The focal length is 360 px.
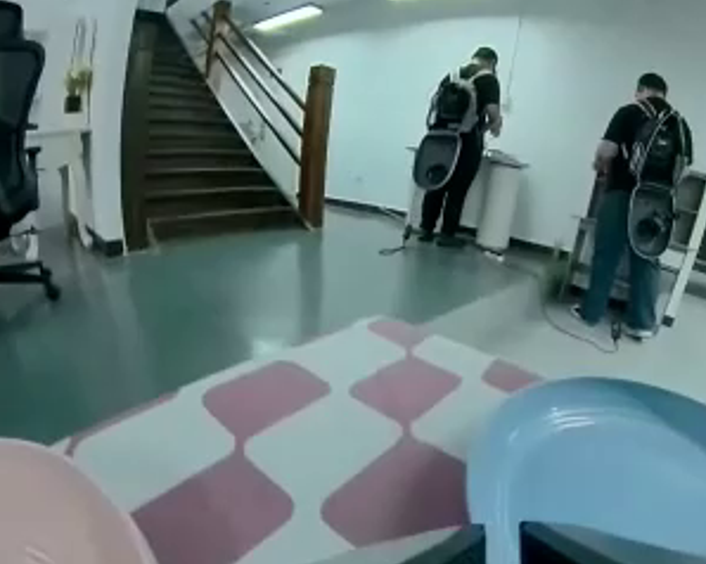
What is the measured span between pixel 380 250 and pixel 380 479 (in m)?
2.351

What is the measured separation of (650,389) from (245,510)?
0.293 m

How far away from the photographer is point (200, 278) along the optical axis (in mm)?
1784

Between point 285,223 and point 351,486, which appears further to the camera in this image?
point 285,223

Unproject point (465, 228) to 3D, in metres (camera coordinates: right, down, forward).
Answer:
(1.071, -0.552, 3.430)

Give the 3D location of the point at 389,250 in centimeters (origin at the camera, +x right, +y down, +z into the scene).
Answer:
(24.3, -22.1, 249.2)

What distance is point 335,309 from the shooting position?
4.833 ft

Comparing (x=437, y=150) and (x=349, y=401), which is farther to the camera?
(x=437, y=150)

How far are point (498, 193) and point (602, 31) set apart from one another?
1.710 m

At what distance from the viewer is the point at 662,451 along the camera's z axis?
0.169m

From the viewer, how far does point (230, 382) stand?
279 millimetres

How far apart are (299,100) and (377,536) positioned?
3401 millimetres

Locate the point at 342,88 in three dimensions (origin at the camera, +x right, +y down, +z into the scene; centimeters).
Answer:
(-23.6, -232.2, 435.2)

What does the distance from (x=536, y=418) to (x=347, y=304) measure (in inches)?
52.39

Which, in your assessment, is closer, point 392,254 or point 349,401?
point 349,401

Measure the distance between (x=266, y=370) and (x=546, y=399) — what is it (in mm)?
219

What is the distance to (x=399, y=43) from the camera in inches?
146.45

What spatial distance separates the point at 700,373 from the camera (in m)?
1.429

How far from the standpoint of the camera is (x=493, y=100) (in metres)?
2.458

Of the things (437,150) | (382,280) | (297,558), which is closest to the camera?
(297,558)

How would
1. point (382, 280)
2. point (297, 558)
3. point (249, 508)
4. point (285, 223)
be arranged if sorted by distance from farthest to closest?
point (285, 223) → point (382, 280) → point (249, 508) → point (297, 558)

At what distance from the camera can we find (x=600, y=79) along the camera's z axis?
2359 millimetres

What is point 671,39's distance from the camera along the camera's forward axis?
1881 mm
